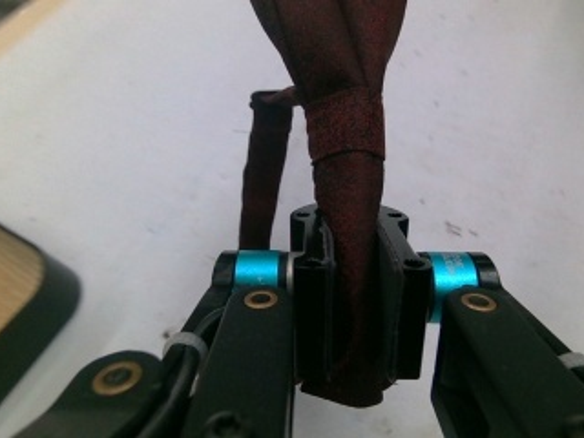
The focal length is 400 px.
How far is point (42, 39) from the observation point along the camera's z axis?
30.6 centimetres

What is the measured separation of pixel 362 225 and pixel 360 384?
0.035 meters

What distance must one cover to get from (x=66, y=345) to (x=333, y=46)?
7.25 inches

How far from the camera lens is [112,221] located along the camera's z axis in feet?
0.721

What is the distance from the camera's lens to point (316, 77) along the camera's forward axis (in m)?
0.085

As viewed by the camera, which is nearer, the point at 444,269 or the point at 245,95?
the point at 444,269

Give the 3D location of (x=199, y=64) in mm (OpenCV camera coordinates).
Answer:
(-63, -106, 273)

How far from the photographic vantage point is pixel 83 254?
212 millimetres

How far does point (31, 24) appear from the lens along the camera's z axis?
0.321 meters

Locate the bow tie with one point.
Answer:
[349, 227]

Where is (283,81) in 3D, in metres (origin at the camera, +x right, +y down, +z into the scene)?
(-0.005, -0.089, 0.256)

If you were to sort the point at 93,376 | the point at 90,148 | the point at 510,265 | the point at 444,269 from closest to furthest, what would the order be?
the point at 93,376 < the point at 444,269 < the point at 510,265 < the point at 90,148

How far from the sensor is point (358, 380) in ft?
0.286

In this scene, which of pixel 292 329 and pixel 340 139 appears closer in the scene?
pixel 292 329

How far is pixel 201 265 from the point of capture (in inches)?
7.93

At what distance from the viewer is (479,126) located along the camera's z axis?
222 mm

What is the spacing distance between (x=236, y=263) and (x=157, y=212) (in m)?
0.148

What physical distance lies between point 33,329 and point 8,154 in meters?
0.134
